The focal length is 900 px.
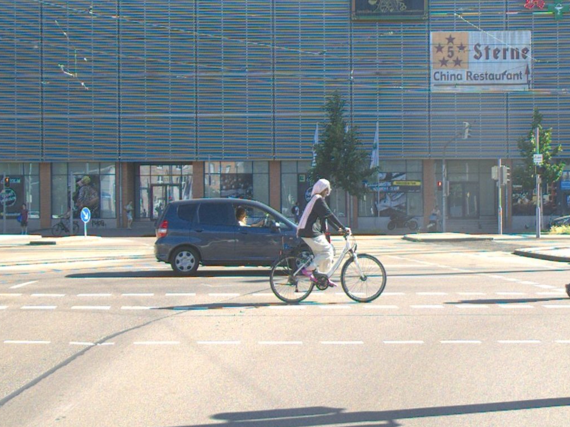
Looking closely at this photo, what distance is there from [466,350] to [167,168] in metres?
57.4

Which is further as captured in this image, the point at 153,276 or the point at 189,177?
the point at 189,177

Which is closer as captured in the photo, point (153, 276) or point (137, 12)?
point (153, 276)

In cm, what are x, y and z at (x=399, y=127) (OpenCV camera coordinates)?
(792, -562, 6208)

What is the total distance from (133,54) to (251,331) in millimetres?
54841

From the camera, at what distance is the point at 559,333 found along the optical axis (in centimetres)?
1078

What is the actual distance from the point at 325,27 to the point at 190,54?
9.54m

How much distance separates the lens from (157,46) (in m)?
63.4

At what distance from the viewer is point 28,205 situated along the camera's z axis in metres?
64.4

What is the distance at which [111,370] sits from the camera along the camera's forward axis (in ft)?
27.4

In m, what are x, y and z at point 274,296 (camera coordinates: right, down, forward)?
(-0.16, 1.27, 14.51)

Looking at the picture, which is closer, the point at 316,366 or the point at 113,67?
the point at 316,366

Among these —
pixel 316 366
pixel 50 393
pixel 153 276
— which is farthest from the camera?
pixel 153 276

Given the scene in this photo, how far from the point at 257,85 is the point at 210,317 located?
5161 centimetres

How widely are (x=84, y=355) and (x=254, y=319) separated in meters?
3.05

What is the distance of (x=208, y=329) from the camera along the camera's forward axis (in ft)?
36.0

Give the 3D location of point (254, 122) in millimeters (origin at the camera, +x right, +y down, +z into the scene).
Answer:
(-2119, -5999, 62857)

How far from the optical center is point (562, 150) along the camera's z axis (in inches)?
2421

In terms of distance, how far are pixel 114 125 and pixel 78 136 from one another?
2.61 meters

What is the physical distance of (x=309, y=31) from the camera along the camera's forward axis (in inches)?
2460

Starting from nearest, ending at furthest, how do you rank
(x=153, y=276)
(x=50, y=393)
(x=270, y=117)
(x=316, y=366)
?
(x=50, y=393), (x=316, y=366), (x=153, y=276), (x=270, y=117)

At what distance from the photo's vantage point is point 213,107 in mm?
63022

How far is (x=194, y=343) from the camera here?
989cm
